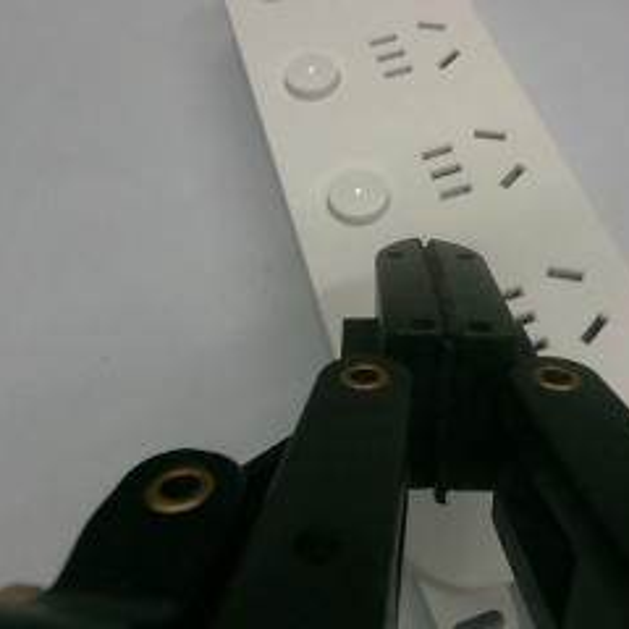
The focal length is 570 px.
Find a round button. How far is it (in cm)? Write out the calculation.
Pixel: (357, 197)
Edge pixels: (328, 197), (389, 197)
Size in the image = 389 - 328 = 61 px
Actual size ≈ 1.4 cm
Depth = focal length × actual size / size in the image = 570 × 1.4 / 61 = 13.1 cm
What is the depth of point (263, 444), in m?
0.140
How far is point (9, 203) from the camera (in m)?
0.179
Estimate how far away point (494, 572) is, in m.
0.088
